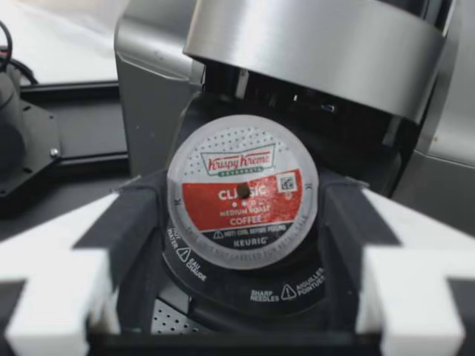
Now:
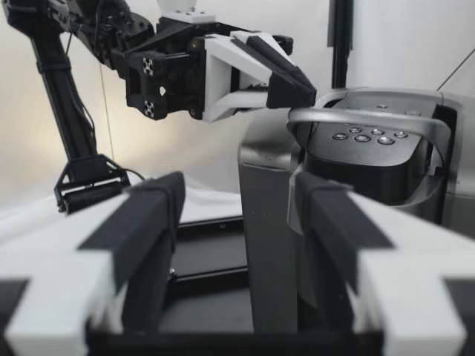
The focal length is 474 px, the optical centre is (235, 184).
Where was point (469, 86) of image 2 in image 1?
out of view
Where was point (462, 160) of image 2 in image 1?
[449, 102]
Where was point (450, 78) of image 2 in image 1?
out of view
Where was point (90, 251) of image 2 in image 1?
on the gripper
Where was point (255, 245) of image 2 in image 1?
[141, 167]
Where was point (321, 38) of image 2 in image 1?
out of view
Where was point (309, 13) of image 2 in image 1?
out of view
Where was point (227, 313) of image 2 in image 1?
hidden
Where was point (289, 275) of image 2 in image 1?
hidden
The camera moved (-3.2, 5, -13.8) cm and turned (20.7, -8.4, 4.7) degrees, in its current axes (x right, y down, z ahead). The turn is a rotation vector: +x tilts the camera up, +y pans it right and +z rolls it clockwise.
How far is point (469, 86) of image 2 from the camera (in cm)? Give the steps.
In image 1: out of view, so can't triangulate
Depth ~ 79.7 cm
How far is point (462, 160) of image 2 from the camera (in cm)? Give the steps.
In image 1: (449, 102)
Lens distortion: small
With the camera's turn undone = (449, 102) rotated by (-20.7, 8.4, -4.7) degrees = (538, 254)
Shift in y = 254 - 160 = 94 px
Pixels from centre = 254 - 184 = 70 px
Depth = (focal length * move down - pixels from centre * move ahead) / shift = (474 * 5 - 70 * (-13.8)) / 94 = (2370 - (-966)) / 94 = 3336 / 94 = 35.5 cm
